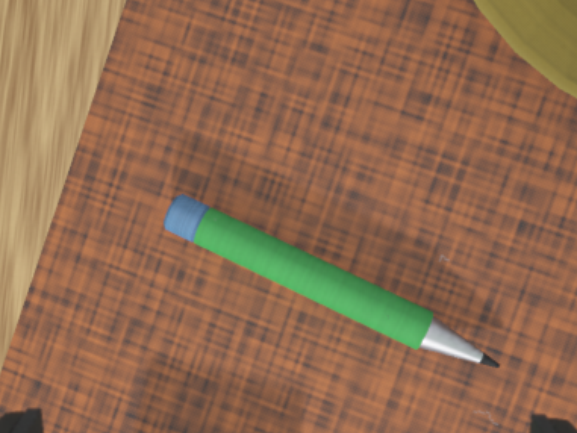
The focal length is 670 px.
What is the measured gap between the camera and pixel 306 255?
0.215m

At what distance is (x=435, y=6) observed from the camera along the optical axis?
0.217 metres

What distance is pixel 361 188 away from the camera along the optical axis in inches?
8.72

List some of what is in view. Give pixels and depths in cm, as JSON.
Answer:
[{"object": "marker", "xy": [317, 279], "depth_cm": 21.1}]

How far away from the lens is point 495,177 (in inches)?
8.53

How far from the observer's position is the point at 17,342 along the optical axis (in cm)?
23.6

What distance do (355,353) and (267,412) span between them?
3.6cm

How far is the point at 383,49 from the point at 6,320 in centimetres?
16.0

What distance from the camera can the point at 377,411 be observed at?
223 mm

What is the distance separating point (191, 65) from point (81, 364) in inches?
4.32

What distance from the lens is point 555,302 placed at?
21.6 centimetres

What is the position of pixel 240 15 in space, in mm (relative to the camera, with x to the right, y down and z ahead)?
(-16, -68, 224)

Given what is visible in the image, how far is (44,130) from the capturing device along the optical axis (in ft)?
0.764

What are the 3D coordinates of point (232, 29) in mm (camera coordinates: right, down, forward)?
(-19, -63, 225)
